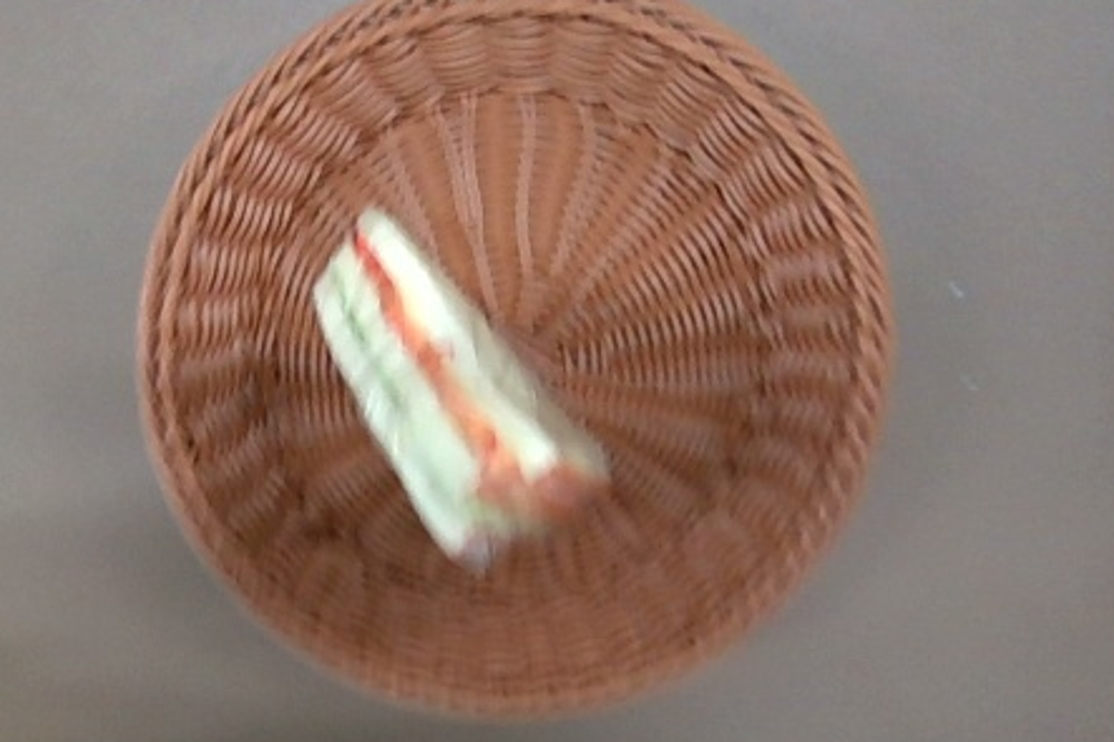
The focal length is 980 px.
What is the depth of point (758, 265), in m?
0.40
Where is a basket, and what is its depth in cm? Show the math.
Location: (652, 212)
Edges: (249, 606), (781, 75)
Size in the image = sqrt((781 - 249)^2 + (606 - 75)^2) = 752 px
Actual size ≈ 29.0 cm
Distance = focal length * actual size / size in the image = 980 * 29.0 / 752 = 37.8 cm
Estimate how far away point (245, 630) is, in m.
0.48
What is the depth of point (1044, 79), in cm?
39.2
